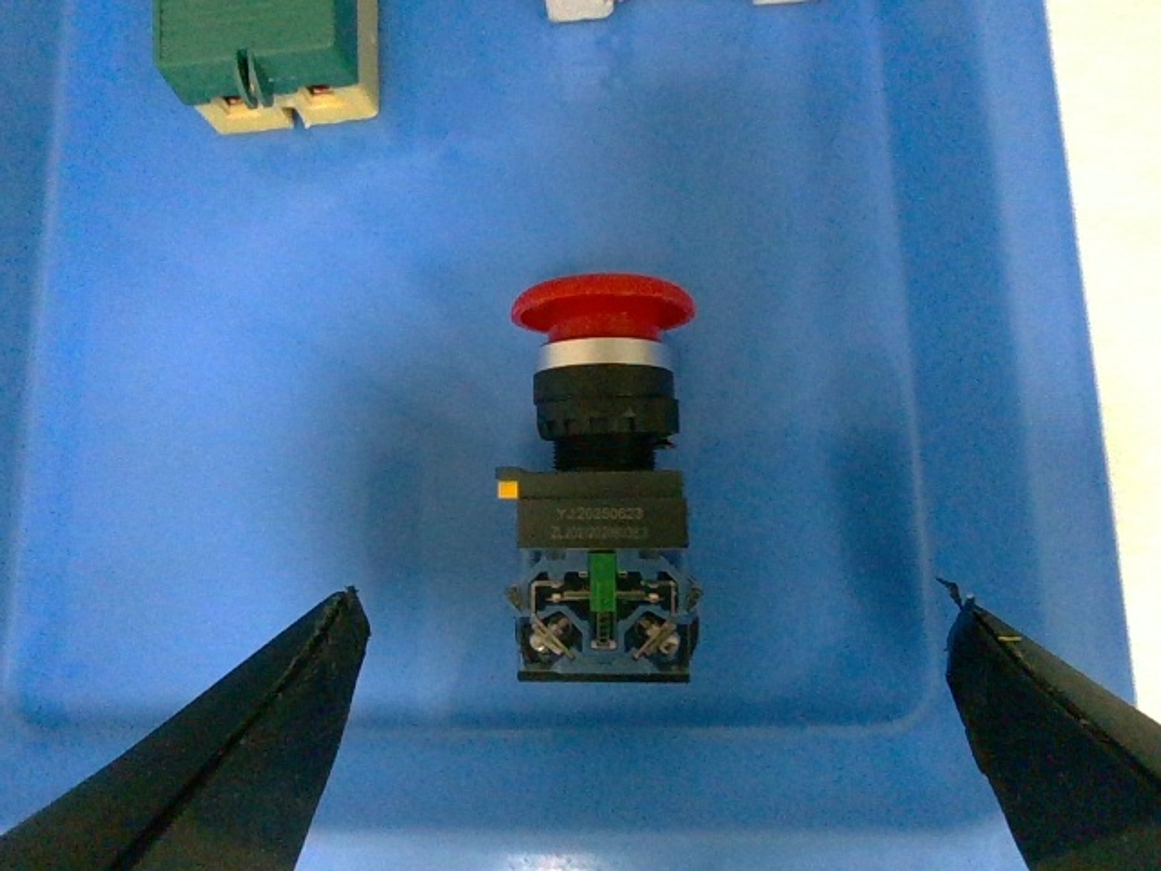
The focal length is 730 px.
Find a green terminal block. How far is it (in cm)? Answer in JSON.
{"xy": [256, 64], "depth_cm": 15.5}
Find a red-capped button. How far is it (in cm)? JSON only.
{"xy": [606, 303], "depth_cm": 13.3}
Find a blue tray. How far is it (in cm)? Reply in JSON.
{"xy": [267, 363], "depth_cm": 17.5}
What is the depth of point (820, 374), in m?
0.169
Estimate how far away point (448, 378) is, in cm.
17.2
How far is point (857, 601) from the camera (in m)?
0.158
